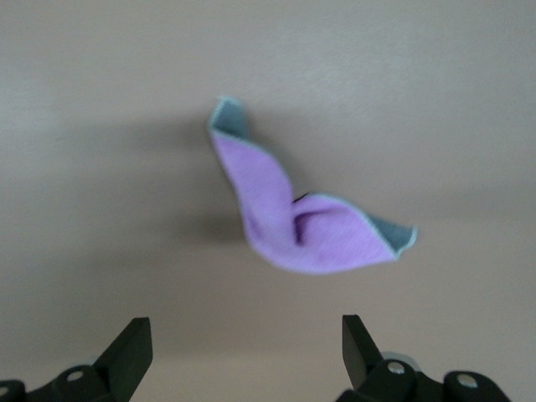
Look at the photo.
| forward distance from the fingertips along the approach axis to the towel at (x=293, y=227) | 16.7 cm |
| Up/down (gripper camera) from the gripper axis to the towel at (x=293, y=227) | Up |
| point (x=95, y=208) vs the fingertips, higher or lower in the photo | Higher |
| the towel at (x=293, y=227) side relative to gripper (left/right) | Right |
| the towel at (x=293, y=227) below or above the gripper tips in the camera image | Above |
